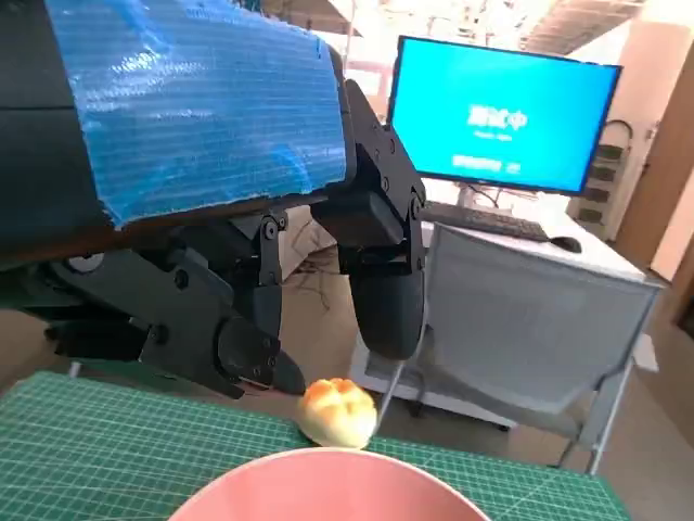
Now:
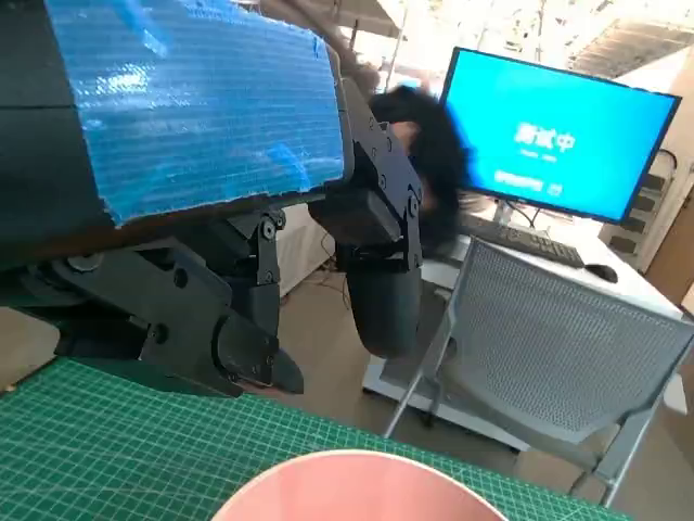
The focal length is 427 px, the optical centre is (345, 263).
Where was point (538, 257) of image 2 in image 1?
[502, 236]
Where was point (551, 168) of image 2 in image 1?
[507, 147]
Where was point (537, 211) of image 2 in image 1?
[499, 191]
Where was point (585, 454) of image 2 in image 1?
[567, 423]
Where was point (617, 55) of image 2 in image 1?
[565, 33]
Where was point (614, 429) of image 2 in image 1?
[591, 395]
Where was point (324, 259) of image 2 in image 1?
[299, 262]
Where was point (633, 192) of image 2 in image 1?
[588, 163]
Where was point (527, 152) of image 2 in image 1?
[482, 134]
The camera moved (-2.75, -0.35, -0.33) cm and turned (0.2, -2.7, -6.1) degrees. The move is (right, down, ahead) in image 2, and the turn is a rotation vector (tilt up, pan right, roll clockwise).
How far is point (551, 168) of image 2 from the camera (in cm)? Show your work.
Match in image 1: (507, 147)
Lens distortion: small
Without the rotation = (507, 147) rotated by (-0.2, 2.7, 6.1) degrees = (542, 166)
Shift in x = 542 - 551 = -9 px, too small to triangulate
Estimated depth ≈ 109.9 cm
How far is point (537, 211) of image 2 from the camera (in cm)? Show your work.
Match in image 1: (499, 191)
Lens distortion: small
Without the rotation = (499, 191) rotated by (-0.2, 2.7, 6.1) degrees = (529, 209)
Shift in x = 529 - 537 = -8 px, too small to triangulate
Estimated depth ≈ 135.7 cm
